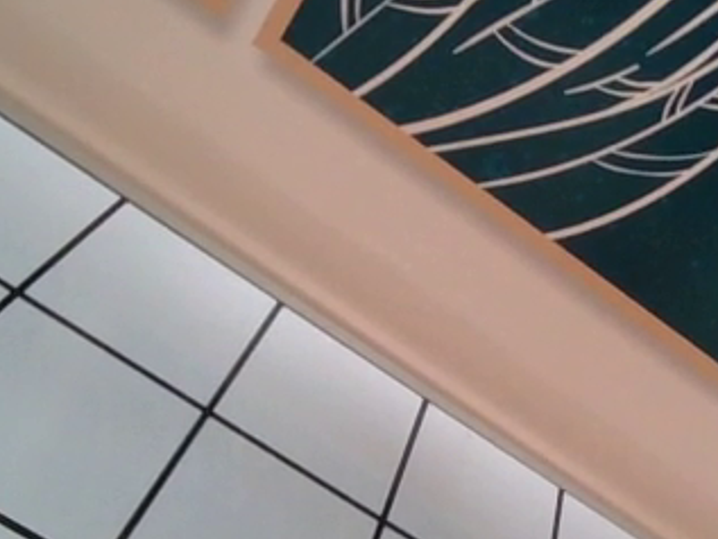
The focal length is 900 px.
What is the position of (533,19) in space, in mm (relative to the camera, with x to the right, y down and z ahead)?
(86, -122, 437)

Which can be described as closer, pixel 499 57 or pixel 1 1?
pixel 499 57

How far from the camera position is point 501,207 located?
0.488 metres

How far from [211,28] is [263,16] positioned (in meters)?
0.031

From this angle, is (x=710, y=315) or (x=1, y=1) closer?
(x=710, y=315)

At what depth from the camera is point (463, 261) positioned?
51.1 centimetres

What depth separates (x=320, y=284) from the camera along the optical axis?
54.2 cm

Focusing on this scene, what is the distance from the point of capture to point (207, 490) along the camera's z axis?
402 mm

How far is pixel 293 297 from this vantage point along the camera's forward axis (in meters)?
0.525

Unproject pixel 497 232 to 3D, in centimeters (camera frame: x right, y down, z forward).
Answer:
(7.8, -2.1, 49.7)

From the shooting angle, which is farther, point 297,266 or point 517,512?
point 297,266

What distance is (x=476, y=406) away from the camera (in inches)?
21.24

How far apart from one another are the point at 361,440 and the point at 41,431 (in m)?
0.158

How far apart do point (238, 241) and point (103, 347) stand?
0.420 ft

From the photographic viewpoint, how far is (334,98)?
0.488m

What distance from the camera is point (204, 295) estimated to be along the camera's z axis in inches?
19.22

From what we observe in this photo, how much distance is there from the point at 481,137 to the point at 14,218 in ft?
0.767

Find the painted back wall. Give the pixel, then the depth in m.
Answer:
[517, 80], 0.453 m
